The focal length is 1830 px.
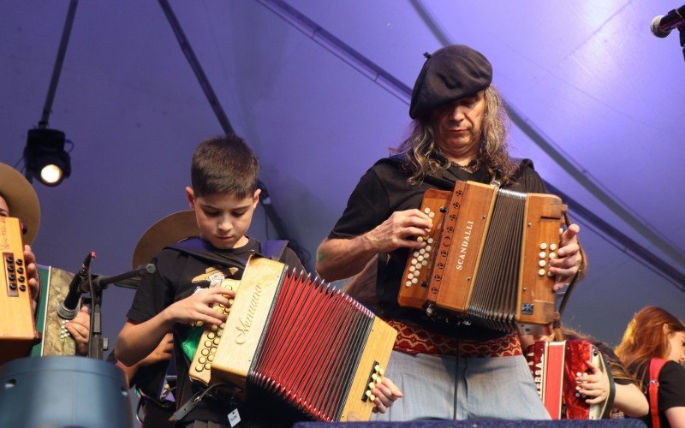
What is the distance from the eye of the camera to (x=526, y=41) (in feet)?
41.0

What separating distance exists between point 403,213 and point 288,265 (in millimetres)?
396

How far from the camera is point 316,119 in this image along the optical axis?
13.1m

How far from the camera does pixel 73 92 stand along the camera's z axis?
12.7 meters

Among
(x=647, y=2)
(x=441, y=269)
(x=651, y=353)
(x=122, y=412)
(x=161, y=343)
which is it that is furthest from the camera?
(x=647, y=2)

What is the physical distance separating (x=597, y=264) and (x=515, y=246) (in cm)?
721

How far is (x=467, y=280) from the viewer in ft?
18.5

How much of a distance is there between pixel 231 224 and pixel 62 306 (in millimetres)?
817

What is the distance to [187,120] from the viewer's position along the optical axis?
13.3 metres

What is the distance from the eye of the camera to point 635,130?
41.3ft

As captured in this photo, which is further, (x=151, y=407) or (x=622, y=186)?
(x=622, y=186)

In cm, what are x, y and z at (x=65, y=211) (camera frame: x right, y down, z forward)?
(-189, -2, 1252)

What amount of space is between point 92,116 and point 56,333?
570cm

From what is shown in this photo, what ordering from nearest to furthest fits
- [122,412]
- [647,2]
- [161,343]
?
[122,412] → [161,343] → [647,2]

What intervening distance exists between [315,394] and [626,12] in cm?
728

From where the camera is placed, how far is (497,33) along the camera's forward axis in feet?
40.9

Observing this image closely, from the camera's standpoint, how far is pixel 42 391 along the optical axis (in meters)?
4.36

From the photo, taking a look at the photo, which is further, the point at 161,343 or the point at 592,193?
the point at 592,193

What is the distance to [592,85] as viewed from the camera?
495 inches

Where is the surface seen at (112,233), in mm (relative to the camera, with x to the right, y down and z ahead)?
(-1606, 135, 12789)

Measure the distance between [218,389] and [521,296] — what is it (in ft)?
3.14

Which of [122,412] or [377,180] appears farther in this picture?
[377,180]

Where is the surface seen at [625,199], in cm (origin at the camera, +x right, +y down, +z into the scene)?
(197, -10, 1276)
